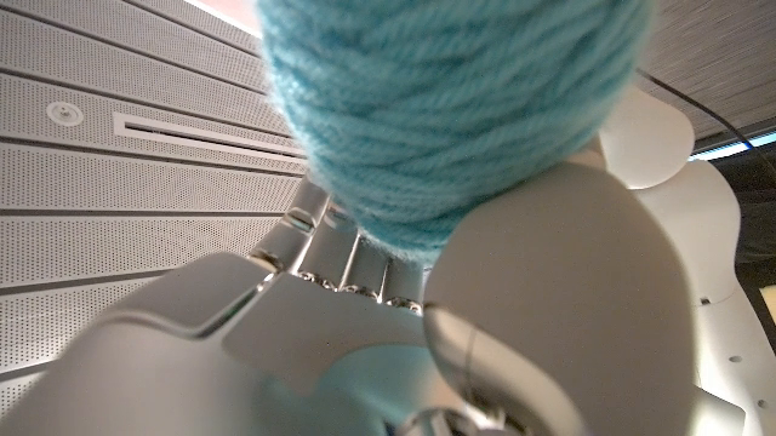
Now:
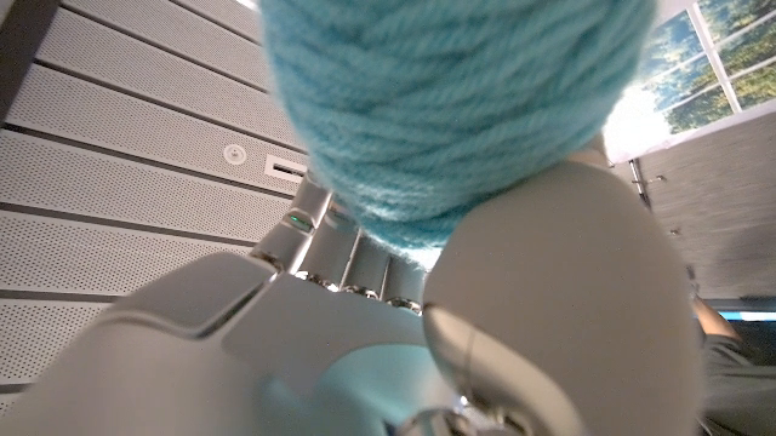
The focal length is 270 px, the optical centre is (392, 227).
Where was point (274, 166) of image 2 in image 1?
[126, 125]
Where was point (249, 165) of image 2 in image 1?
[90, 125]
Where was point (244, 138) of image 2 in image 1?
[73, 94]
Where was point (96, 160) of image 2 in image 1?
out of view
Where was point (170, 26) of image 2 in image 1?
out of view
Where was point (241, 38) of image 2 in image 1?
out of view
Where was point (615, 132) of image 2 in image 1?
hidden
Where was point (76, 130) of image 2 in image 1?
out of view
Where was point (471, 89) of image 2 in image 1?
moved
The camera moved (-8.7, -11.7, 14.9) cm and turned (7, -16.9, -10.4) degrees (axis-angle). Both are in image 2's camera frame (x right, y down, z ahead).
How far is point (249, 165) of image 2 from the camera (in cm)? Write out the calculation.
Match in image 1: (90, 125)
Lens distortion: small, but non-square pixels can throw off triangulation
Depth: about 105.7 cm
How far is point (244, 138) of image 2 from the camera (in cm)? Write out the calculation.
Match in image 1: (73, 94)
Lens distortion: small, but non-square pixels can throw off triangulation
Depth: about 106.6 cm
